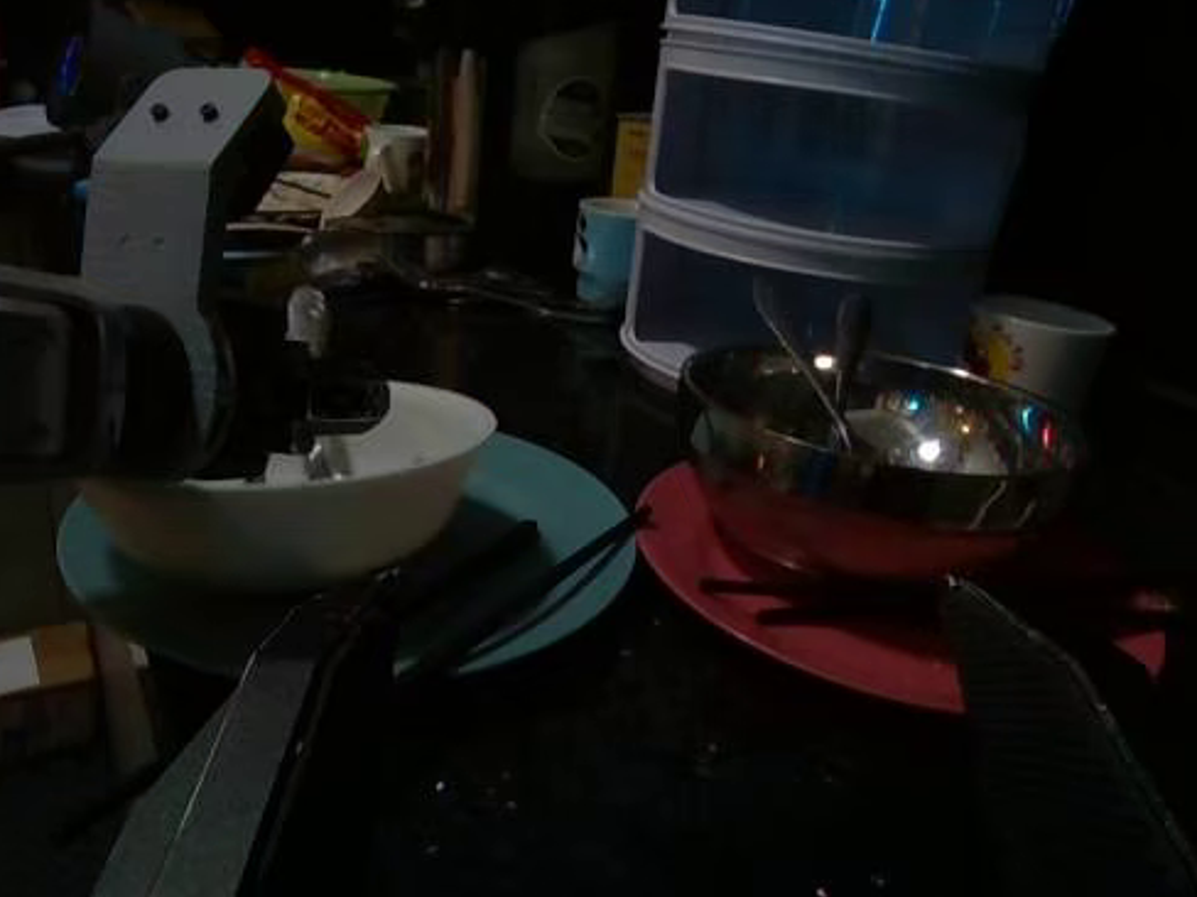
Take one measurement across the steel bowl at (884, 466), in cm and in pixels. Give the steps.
True size ~ 13.9 cm
Opposite edges: (691, 454), (1070, 478)
Apparent size = sqrt((1070 - 691)**2 + (478 - 454)**2) = 380 px
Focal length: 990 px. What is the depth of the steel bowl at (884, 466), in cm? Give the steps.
Depth = focal length * true size / apparent size = 990 * 13.9 / 380 = 36.2 cm
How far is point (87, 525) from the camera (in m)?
0.358
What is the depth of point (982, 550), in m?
0.355
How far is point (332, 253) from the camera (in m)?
0.767
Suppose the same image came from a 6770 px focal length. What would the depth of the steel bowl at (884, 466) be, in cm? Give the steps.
Depth = focal length * true size / apparent size = 6770 * 13.9 / 380 = 247.6 cm
